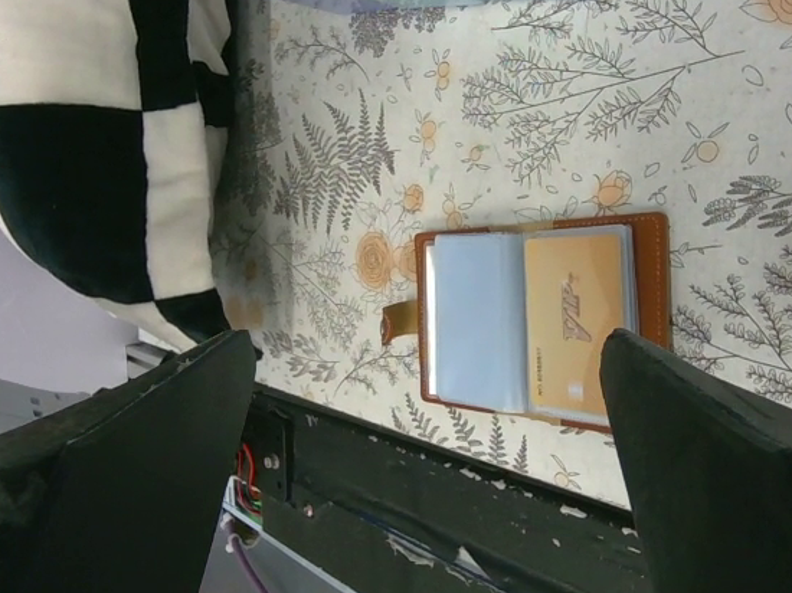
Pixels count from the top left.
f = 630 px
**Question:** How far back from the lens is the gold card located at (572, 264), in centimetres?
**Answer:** Roughly 30.2 cm from the viewpoint.

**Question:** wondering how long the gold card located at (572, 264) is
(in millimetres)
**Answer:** Best guess, 85 mm.

